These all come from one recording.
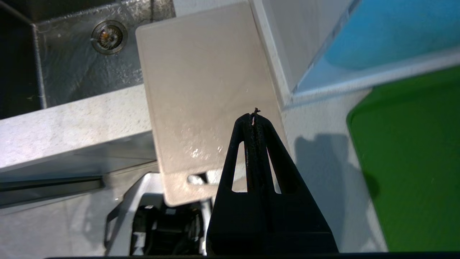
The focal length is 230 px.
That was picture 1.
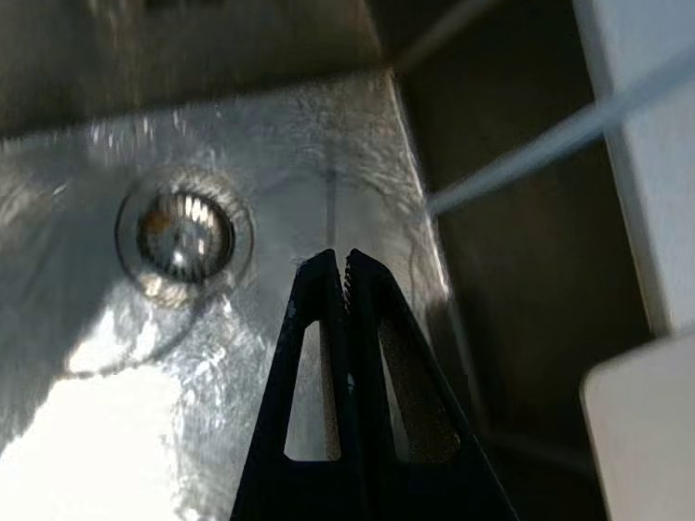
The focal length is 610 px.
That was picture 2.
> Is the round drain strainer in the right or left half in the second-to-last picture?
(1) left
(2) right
(1) left
